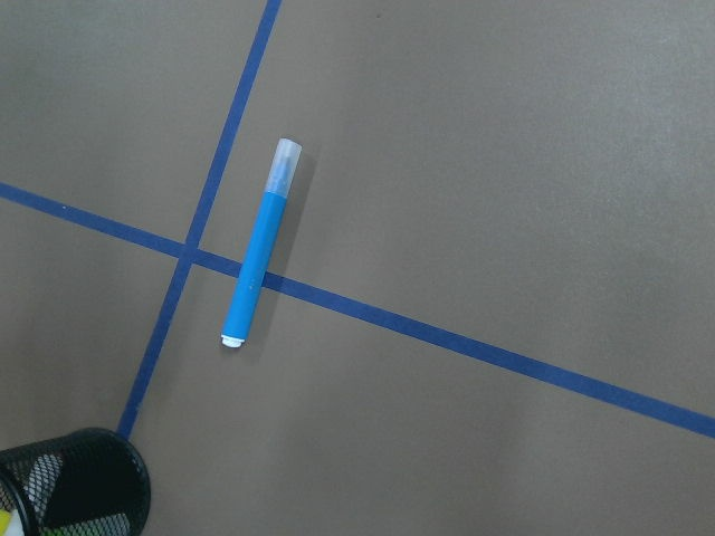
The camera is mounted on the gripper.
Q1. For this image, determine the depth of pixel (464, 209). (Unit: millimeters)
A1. 309 millimeters

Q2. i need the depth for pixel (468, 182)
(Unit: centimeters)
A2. 31.1 centimeters

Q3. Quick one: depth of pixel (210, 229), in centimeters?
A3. 33.8 centimeters

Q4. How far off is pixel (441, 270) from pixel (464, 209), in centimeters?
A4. 3.9 centimeters

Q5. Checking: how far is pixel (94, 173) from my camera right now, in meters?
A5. 0.360 meters

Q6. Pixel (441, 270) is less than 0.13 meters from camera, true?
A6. No

